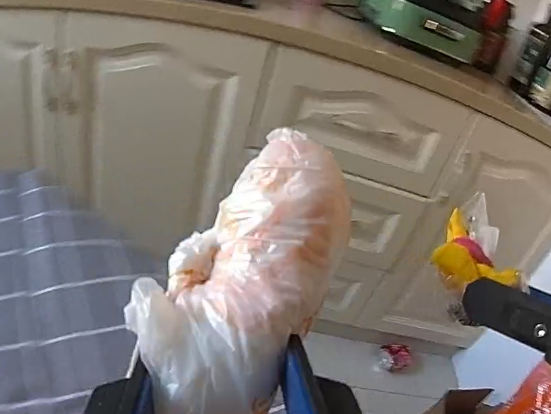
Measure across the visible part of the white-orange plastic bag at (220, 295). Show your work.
Physical size ≈ 4.5 cm
Opposite edges: (166, 268), (302, 336)
Size in the image = √((302 - 166)² + (336 - 268)²) = 152 px
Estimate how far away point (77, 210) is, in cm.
32.0
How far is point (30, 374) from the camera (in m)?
0.21
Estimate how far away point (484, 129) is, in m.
0.69
